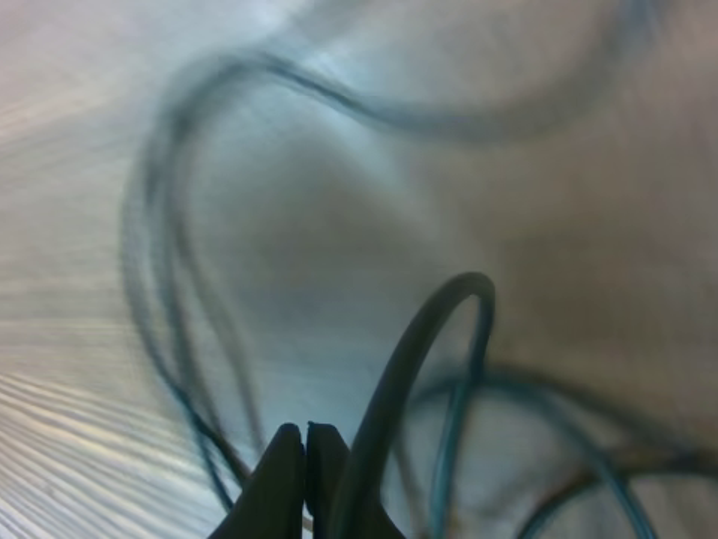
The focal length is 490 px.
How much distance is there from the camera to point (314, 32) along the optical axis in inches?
5.39

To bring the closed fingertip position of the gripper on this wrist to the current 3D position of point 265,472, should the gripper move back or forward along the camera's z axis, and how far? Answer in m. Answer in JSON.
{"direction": "back", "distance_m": 0.024}

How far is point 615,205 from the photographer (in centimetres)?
10.7

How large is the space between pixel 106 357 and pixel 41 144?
104 millimetres

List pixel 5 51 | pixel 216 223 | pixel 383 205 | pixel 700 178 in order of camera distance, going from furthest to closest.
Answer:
1. pixel 5 51
2. pixel 216 223
3. pixel 383 205
4. pixel 700 178

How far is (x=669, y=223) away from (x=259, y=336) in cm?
11.3

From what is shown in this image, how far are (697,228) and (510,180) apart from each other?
0.037 metres

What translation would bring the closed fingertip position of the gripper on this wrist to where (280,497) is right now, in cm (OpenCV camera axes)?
(0.0, -0.4, -3.1)

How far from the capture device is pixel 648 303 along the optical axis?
10.6 cm

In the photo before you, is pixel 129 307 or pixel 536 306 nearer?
pixel 536 306

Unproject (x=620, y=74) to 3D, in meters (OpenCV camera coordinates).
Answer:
(0.053, -0.040, 0.105)

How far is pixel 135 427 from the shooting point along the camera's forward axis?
0.193m

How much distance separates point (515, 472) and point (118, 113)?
0.182m

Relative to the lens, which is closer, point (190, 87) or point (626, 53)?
point (626, 53)

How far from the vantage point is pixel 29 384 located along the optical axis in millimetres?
233

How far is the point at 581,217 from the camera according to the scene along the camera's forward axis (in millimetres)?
110

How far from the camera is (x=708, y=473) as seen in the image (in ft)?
0.341

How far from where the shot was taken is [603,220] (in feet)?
0.355

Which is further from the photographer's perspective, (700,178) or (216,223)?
(216,223)

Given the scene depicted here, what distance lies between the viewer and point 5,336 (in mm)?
241

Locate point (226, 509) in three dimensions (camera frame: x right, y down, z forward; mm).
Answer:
(-48, 87, 172)

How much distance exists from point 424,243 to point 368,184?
0.073 feet

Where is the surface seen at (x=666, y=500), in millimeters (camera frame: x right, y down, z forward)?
(64, 48, 108)

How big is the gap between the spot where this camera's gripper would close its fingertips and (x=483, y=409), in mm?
50

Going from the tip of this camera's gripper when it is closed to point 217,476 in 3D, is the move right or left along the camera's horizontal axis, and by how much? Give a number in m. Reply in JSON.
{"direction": "left", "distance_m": 0.042}

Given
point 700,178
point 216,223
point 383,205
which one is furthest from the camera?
point 216,223

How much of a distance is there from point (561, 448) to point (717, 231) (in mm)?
56
